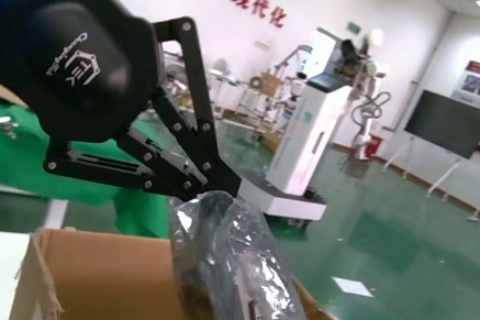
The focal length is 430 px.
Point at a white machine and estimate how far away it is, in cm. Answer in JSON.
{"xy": [282, 194], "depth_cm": 324.3}
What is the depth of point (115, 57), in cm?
21.5
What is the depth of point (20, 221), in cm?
212.5
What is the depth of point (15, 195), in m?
2.346
